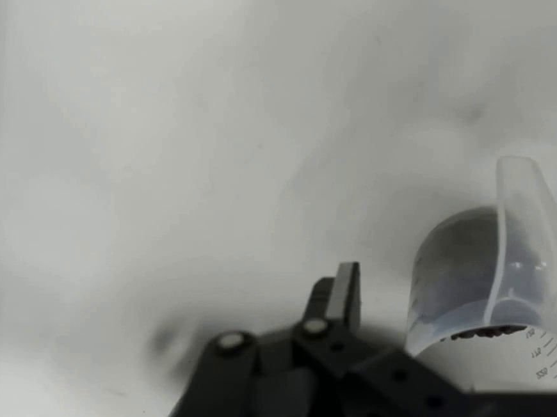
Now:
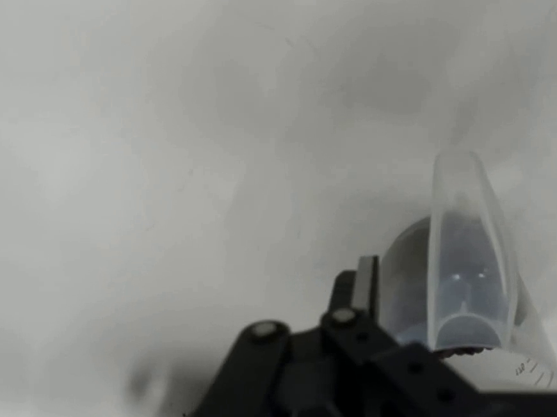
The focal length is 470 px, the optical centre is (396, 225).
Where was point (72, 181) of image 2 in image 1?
[143, 141]
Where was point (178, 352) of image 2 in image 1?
[208, 313]
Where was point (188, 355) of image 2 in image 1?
[217, 317]
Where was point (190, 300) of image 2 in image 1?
[232, 264]
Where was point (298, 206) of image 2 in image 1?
[355, 187]
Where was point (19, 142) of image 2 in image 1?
[100, 97]
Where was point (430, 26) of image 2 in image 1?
[511, 39]
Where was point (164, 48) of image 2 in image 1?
[263, 27]
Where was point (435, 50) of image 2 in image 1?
[511, 60]
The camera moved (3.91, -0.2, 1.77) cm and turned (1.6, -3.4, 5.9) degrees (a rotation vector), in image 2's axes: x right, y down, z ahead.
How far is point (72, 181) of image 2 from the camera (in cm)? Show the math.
Same point in image 1: (143, 141)
Lens distortion: small
Corrected for the turn = (143, 141) rotated by (-1.6, 3.4, -5.9) degrees = (172, 181)
Parallax in x = 172 - 72 = 100 px
Pixels from centre = 172 - 396 = -224 px
Depth = (focal length * move right - pixels from centre * move ahead) / parallax = (470 * 3.91 - (-224) * 1.77) / 100 = (1837.7 - (-396.48)) / 100 = 2234.18 / 100 = 22.3 cm
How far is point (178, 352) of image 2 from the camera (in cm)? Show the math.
Same point in image 1: (208, 313)
Lens distortion: small
Corrected for the turn = (208, 313) rotated by (-1.6, 3.4, -5.9) degrees = (249, 342)
Parallax in x = 249 - 178 = 71 px
Pixels from centre = 249 - 396 = -147 px
Depth = (focal length * move right - pixels from centre * move ahead) / parallax = (470 * 3.91 - (-147) * 1.77) / 71 = (1837.7 - (-260.19)) / 71 = 2097.89 / 71 = 29.5 cm
